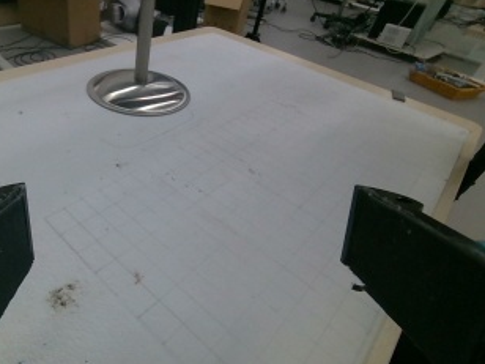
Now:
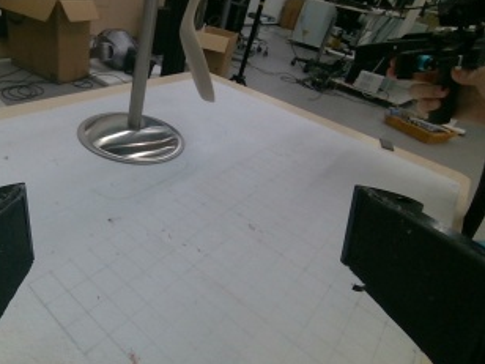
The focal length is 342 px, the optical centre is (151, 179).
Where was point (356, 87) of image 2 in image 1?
[380, 42]
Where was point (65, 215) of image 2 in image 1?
[76, 161]
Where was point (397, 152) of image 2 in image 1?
[409, 102]
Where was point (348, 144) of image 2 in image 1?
[357, 95]
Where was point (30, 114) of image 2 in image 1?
[41, 72]
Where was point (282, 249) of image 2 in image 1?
[279, 190]
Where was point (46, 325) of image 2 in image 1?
[61, 250]
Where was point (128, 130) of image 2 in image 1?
[135, 85]
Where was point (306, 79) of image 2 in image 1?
[326, 36]
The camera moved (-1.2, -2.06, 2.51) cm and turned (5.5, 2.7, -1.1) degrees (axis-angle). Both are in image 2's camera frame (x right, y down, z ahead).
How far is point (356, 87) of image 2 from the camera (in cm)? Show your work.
In image 1: (380, 42)
Lens distortion: small
Corrected for the turn = (380, 42) rotated by (-5.5, -2.7, 1.1) degrees = (353, 86)
Disparity in x = 353 - 356 = -3 px, too small to triangulate
Estimated depth ~ 312.3 cm
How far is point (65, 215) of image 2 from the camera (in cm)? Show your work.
In image 1: (76, 161)
Lens distortion: small
Corrected for the turn = (76, 161) rotated by (-5.5, -2.7, 1.1) degrees = (59, 192)
Disparity in y = 192 - 215 = -23 px
Pixels from centre = 192 - 179 = 13 px
Depth = (focal length * move down - pixels from centre * move ahead) / disparity = (342 * (-2.06) - 13 * 2.51) / (-23) = (-704.52 - 32.63) / (-23) = -737.15 / (-23) = 32.0 cm
